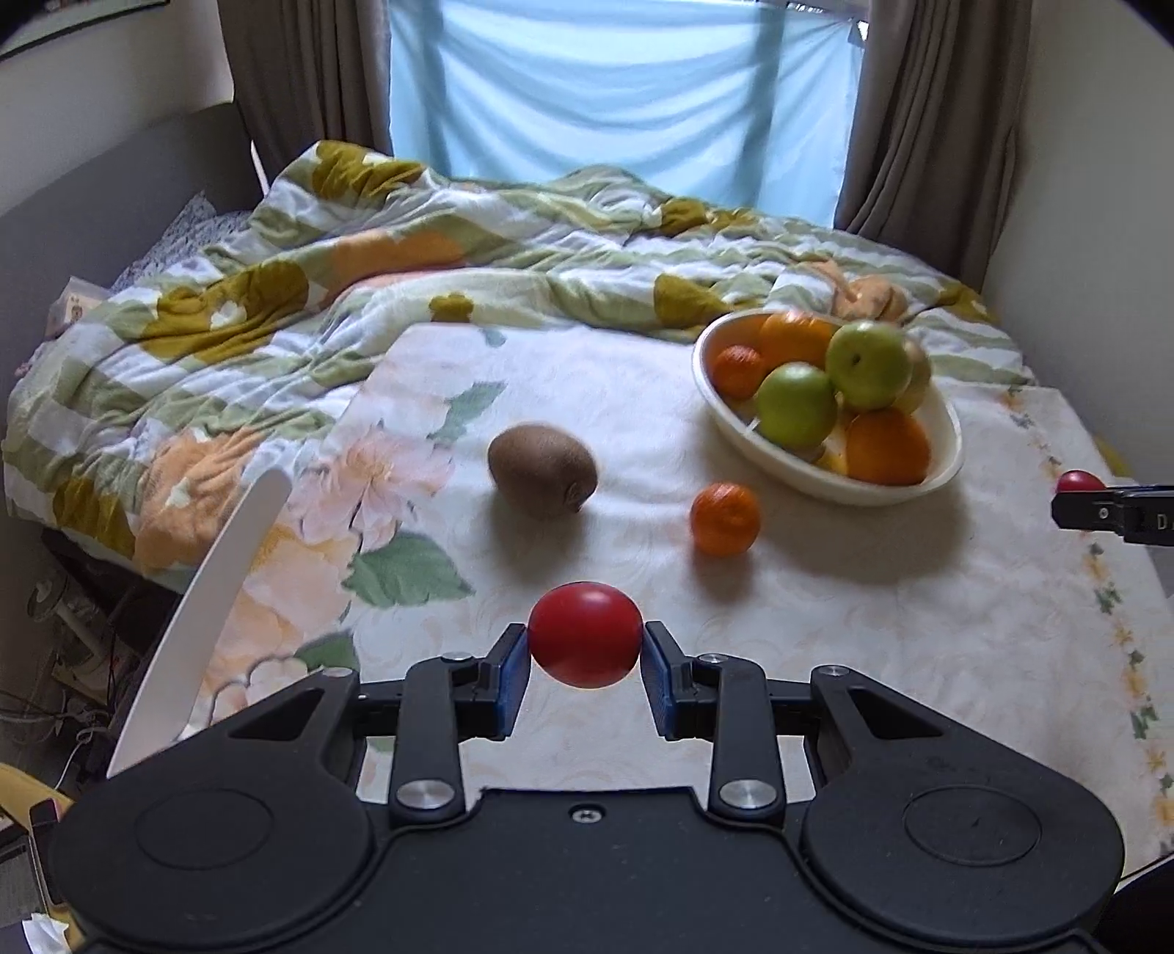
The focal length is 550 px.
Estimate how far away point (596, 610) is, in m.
0.132
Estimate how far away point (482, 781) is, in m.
0.203
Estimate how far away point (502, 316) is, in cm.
73.9
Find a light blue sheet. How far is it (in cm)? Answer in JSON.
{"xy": [727, 104], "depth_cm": 114.3}
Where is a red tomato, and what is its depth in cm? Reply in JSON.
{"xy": [585, 630], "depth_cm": 13.0}
